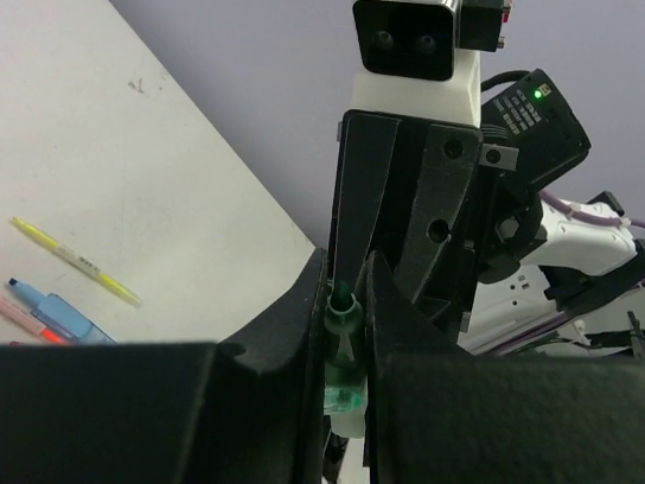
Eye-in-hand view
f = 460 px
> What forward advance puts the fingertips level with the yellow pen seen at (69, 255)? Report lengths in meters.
About 0.182 meters.
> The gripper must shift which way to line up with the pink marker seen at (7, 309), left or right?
Left, as far as I can tell.
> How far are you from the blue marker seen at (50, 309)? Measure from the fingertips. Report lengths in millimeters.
I'd put it at 385 millimeters.
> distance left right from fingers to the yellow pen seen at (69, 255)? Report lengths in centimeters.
28.8 centimeters left or so.
